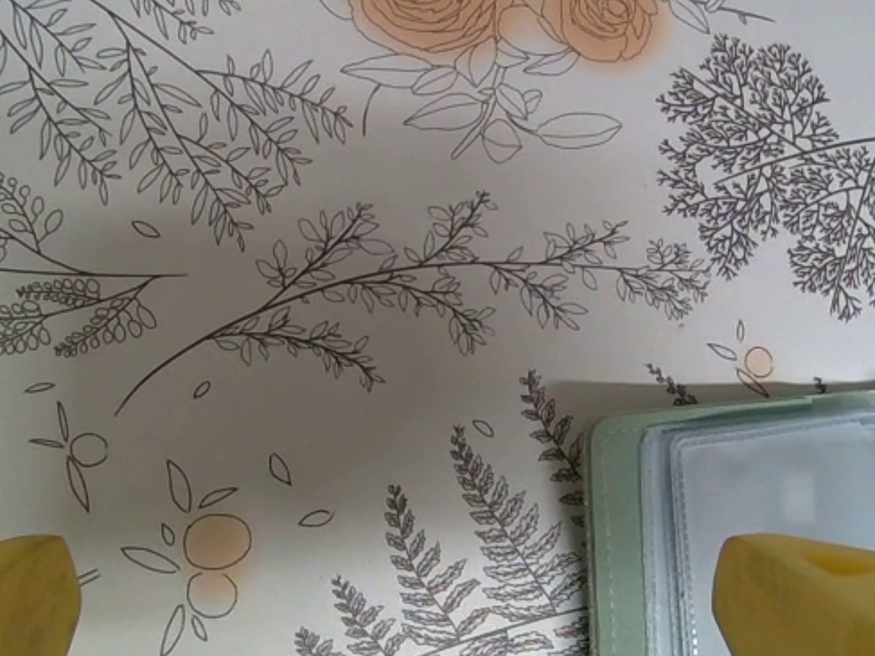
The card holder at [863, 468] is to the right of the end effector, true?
Yes.
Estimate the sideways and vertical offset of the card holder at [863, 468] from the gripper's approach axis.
Right 3.9 in and down 1.1 in.
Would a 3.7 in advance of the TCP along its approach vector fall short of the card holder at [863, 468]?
No.
